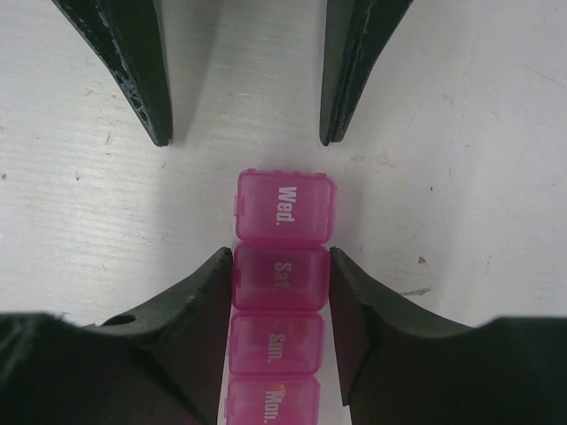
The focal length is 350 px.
[request] Estimate how far from the lens the surface at (150, 126) is. (in inches)
[reply] Maybe 5.0 in.
[request] Need depth of the surface at (403, 305) from the camera. (in inches)
[reply] Estimated at 3.4 in.
[request] How far would I have to move to get from the surface at (360, 251) to the surface at (150, 126) in a straight line in inches?
[reply] 4.2 in or so.
[request] does the camera sit more than 2 in from the surface at (7, 206)
[reply] Yes
[request] what is distance of the surface at (360, 251) to the camera
(in inches)
[reply] Around 6.5 in.
